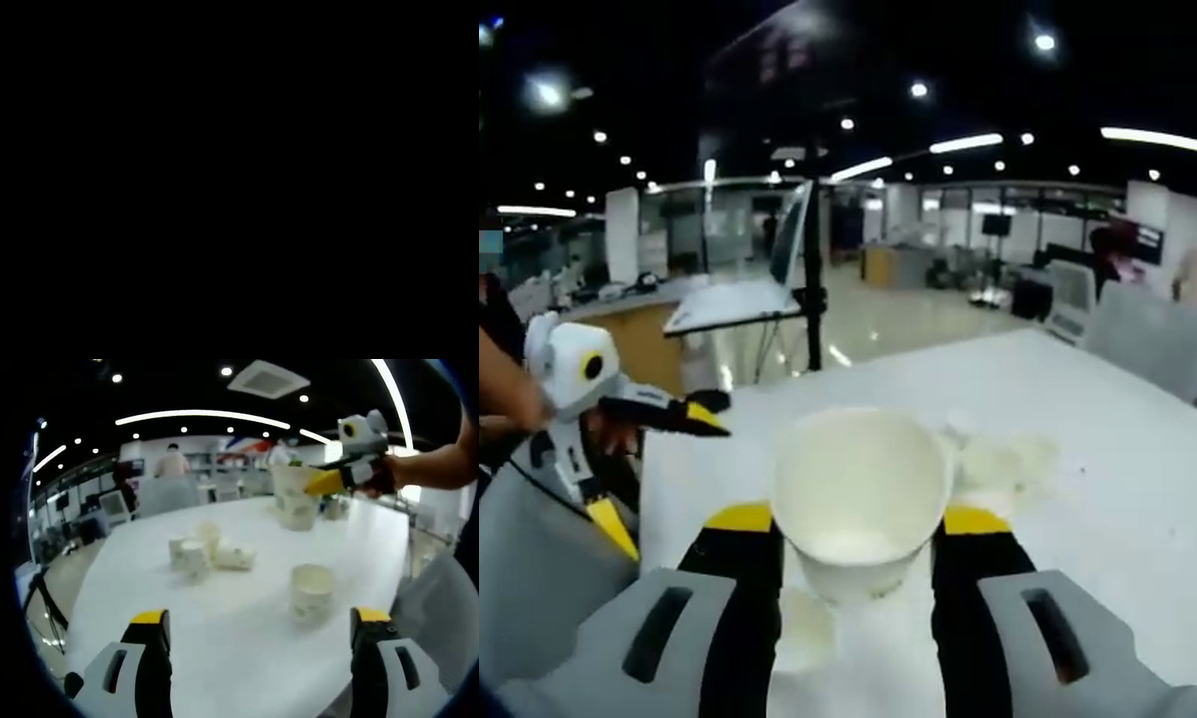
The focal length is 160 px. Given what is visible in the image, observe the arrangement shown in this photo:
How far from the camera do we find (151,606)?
252 mm

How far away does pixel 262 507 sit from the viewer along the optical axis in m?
1.04

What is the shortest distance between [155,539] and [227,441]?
18.239ft

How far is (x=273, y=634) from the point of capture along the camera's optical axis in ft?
0.71

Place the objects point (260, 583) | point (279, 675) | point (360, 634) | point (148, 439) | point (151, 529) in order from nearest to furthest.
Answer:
point (360, 634) < point (279, 675) < point (260, 583) < point (151, 529) < point (148, 439)

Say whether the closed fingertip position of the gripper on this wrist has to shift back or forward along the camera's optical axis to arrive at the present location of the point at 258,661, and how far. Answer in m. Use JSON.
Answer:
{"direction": "forward", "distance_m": 0.050}

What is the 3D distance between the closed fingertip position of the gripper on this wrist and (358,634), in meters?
0.09

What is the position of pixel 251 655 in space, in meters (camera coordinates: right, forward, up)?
(-0.006, 0.183, -0.158)

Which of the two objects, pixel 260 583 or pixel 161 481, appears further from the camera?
pixel 161 481

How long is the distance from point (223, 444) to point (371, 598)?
19.354ft

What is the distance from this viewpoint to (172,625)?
0.721ft

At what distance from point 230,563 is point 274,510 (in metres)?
0.65

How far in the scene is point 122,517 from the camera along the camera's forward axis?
1449mm

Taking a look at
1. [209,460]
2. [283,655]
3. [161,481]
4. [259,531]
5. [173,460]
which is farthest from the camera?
[209,460]

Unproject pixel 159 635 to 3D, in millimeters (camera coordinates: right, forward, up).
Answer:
(-55, 68, -53)

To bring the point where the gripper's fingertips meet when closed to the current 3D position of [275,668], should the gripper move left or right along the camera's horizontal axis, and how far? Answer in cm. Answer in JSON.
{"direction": "right", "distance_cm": 2.9}

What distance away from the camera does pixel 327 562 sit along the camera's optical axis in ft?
1.34

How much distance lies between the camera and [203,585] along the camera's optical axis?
32.6 cm

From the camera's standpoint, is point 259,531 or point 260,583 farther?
point 259,531

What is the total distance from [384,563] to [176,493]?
123.9 centimetres

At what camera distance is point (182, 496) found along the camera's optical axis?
3.405 feet

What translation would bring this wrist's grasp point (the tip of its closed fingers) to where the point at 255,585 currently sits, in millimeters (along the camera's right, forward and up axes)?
(2, 207, -40)

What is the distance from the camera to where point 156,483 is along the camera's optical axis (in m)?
0.93

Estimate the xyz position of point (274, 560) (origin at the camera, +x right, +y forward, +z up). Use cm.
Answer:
(5.2, 42.2, -4.7)

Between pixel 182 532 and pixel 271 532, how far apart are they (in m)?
0.37

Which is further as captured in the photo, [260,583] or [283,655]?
[260,583]

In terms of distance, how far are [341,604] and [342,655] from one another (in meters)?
0.12
